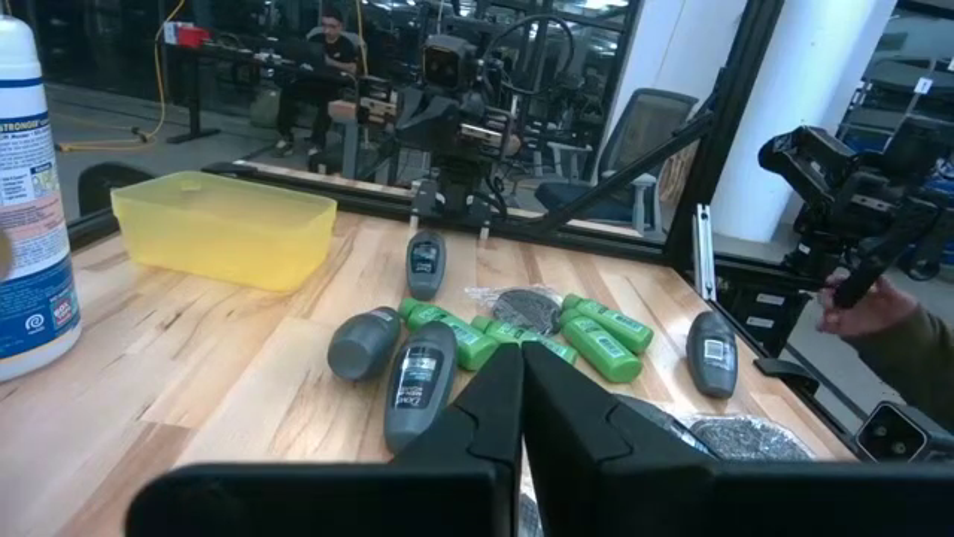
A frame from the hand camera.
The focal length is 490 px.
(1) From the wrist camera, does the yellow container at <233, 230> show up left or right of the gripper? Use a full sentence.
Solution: The yellow container at <233, 230> lies to the gripper's left.
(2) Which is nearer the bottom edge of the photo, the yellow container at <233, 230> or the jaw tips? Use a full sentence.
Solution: The jaw tips are nearer the bottom of the photo than the yellow container at <233, 230>.
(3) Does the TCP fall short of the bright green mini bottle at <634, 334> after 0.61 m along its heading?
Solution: No
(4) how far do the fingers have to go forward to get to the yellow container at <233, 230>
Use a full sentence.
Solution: Counting only the direction the gripper points, the yellow container at <233, 230> is ahead of the jaw tips by 0.336 m.
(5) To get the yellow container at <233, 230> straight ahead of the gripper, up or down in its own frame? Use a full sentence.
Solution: To aim directly at the yellow container at <233, 230>, the end effector must shift, in its own frame, down.
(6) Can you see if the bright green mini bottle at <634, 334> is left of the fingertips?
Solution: No
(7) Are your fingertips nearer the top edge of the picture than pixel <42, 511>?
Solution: Yes.
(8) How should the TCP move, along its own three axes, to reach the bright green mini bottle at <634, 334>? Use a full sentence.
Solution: In the end effector's frame, the offset from the fingertips to the bright green mini bottle at <634, 334> is 0.143 m right, 0.167 m down and 0.338 m forward.
